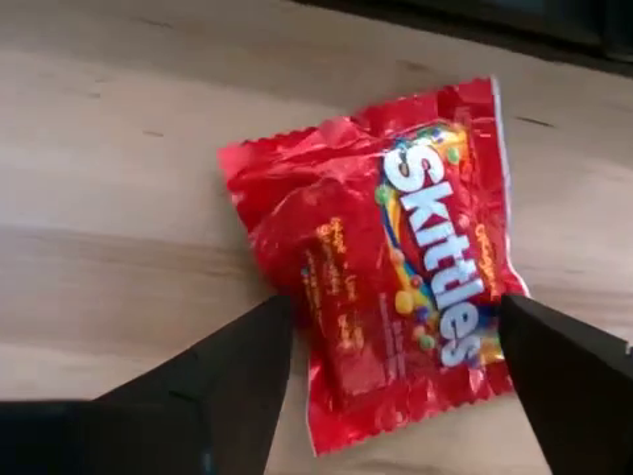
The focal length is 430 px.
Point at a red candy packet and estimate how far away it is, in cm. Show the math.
Location: (380, 285)
Endpoints: (354, 115), (452, 408)
Span in pixels = sqrt((452 - 354)^2 + (408 - 115)^2) = 309 px
Real span: about 8.0 cm
Distance = focal length * real span / span in pixels = 430 * 8.0 / 309 = 11.1 cm
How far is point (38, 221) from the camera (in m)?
0.105
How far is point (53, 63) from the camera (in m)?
0.103
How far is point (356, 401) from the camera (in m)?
0.108
